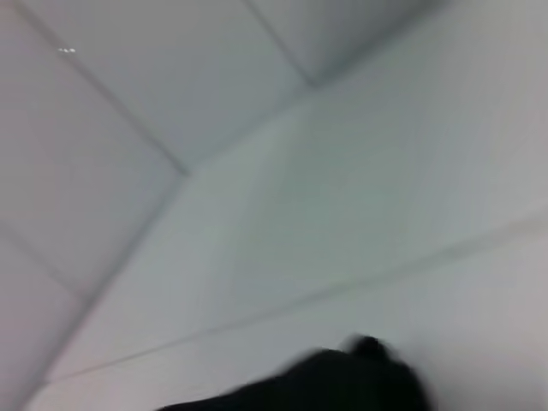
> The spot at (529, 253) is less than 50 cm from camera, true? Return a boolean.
true
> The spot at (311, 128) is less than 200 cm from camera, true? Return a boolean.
true
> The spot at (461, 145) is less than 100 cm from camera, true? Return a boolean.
true
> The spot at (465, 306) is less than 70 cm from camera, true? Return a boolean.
true
